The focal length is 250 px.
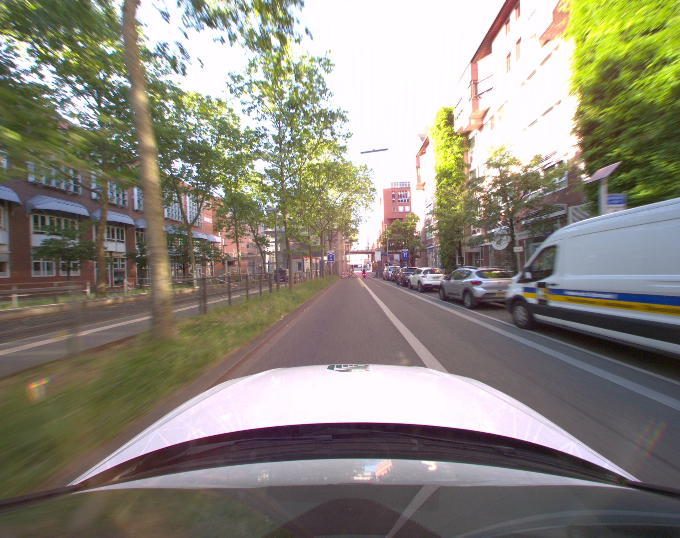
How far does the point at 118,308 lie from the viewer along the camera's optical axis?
11.9 metres

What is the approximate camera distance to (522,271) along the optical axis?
6121 mm

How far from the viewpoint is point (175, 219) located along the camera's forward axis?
42227 mm

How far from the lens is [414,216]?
43.3 m

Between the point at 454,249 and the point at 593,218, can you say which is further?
the point at 454,249

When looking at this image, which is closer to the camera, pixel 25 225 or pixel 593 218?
pixel 593 218

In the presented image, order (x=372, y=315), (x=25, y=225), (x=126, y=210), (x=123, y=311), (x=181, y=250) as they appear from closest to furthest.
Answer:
(x=372, y=315) < (x=123, y=311) < (x=25, y=225) < (x=126, y=210) < (x=181, y=250)

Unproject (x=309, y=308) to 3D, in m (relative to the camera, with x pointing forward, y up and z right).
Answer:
(10.27, -1.63, -1.41)

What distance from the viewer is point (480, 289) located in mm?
8999

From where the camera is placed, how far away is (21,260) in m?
22.5

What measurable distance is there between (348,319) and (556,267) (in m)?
5.15

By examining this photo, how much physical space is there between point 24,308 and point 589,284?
59.5ft

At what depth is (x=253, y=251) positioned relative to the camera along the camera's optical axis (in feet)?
233

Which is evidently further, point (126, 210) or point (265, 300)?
point (126, 210)

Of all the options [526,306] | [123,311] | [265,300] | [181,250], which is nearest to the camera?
[526,306]

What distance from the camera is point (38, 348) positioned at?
4099 mm

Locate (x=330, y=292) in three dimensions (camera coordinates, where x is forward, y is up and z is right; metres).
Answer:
(17.02, -1.66, -0.98)

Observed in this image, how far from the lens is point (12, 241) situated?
72.1 ft

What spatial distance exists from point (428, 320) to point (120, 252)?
3960cm

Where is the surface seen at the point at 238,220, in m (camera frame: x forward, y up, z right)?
(40.89, 7.50, -17.11)

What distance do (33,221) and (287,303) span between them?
101ft

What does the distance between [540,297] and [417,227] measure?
47.2 m

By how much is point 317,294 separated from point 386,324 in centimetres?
843
